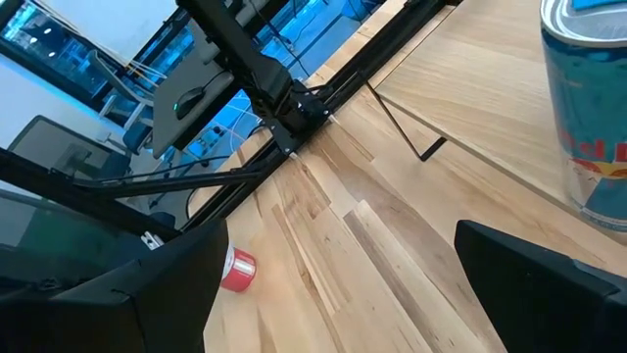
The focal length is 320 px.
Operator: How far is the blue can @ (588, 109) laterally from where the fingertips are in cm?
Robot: 8.4 centimetres to the right.
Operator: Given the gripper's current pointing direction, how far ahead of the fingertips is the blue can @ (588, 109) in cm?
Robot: 1.6 centimetres.
